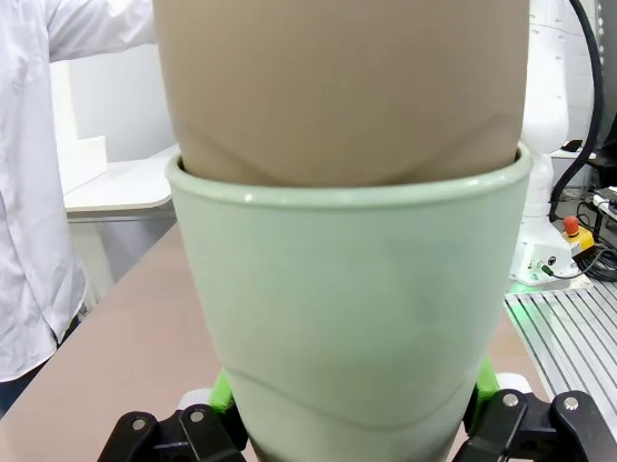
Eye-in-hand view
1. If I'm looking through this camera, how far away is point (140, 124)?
221.6 cm.
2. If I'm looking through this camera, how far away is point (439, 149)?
5.6 cm.
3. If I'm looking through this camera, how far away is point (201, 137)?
6.1 cm.
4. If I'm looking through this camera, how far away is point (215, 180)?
6.5 cm.
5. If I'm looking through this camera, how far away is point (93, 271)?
182.5 cm.
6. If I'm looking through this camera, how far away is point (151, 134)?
234.2 cm.
